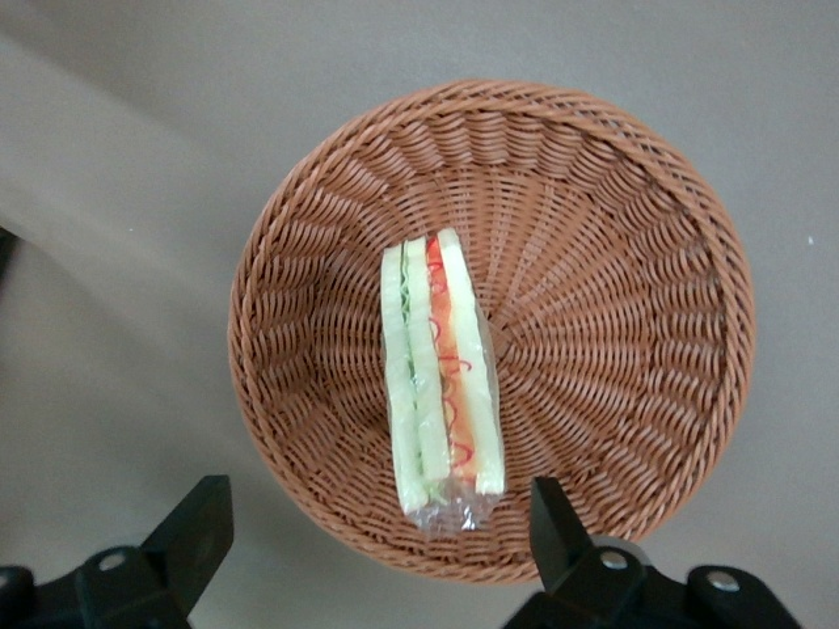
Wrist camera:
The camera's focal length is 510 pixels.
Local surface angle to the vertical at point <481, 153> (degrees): 29
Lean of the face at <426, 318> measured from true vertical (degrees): 48
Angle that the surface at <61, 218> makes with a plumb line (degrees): 90
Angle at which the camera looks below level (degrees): 77
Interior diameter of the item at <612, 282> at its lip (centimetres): 27.3
